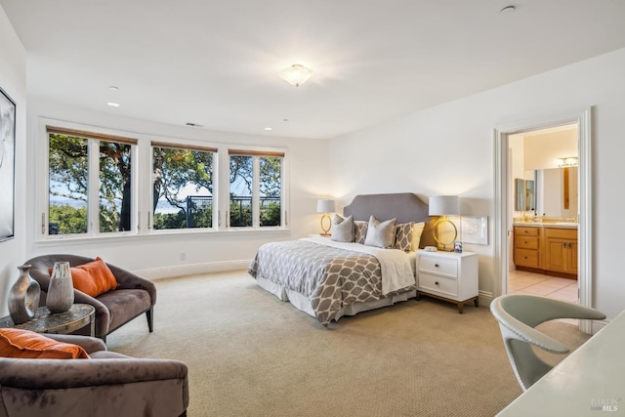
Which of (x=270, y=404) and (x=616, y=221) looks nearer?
(x=270, y=404)

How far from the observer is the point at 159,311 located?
11.7 feet

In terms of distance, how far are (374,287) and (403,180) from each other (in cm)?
206

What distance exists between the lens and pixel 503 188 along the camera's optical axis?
142 inches

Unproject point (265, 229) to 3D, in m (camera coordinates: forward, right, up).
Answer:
(6.00, -0.93, -0.40)

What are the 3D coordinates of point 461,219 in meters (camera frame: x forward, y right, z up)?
(4.03, 1.96, -0.14)

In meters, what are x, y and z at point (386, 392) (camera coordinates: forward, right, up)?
(2.03, 0.49, -1.21)

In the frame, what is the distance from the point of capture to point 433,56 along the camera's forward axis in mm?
2801

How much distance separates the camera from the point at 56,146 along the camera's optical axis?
427 centimetres

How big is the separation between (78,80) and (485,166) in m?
4.78

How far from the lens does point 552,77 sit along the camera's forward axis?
314cm

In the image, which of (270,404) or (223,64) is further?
(223,64)

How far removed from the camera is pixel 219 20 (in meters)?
2.27

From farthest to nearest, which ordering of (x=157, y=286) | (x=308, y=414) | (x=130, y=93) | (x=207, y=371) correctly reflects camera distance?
(x=157, y=286) → (x=130, y=93) → (x=207, y=371) → (x=308, y=414)

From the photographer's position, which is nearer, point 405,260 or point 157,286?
point 405,260

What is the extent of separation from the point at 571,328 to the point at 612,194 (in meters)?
1.35

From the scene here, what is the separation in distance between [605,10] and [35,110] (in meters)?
5.96

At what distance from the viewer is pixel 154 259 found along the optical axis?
505 centimetres

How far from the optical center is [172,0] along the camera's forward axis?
6.68ft

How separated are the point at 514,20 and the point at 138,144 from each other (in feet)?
16.6

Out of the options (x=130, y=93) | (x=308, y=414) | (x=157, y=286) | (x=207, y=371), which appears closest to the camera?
(x=308, y=414)

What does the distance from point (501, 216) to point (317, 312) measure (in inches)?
96.0

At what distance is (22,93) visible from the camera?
2.52 metres
